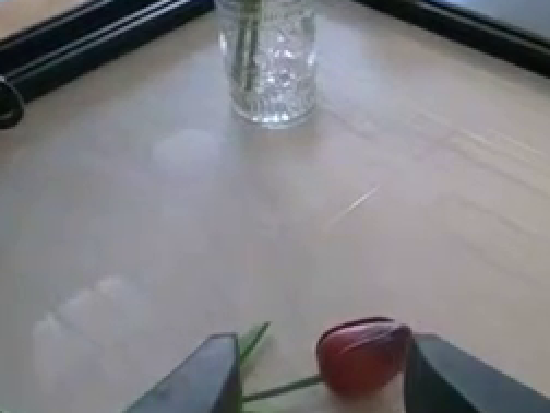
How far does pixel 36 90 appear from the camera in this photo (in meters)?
0.54

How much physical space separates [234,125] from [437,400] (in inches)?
16.38

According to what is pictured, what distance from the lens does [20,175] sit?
46.9 cm

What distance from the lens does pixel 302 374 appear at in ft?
1.10

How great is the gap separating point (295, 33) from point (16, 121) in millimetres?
210

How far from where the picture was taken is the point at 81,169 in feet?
1.54

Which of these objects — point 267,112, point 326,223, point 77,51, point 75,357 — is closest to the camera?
point 75,357

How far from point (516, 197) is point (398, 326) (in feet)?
0.48

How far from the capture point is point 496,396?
8.0cm

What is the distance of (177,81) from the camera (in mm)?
540

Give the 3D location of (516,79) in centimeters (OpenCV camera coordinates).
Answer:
(17.2, -9.0, 51.1)

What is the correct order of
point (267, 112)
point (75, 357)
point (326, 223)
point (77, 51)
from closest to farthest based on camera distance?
1. point (75, 357)
2. point (326, 223)
3. point (267, 112)
4. point (77, 51)

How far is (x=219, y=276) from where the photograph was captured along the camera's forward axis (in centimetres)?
38.8

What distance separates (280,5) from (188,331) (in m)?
0.21

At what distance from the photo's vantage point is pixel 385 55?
549 mm

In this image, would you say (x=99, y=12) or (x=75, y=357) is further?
(x=99, y=12)

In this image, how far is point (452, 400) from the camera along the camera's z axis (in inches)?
3.29

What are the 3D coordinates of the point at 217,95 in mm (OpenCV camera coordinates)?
(-42, -81, 523)

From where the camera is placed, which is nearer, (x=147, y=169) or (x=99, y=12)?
(x=147, y=169)

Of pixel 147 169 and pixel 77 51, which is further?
pixel 77 51

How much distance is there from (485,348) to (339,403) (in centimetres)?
7.8

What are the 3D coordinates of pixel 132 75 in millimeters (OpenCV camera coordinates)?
(-111, -101, 553)
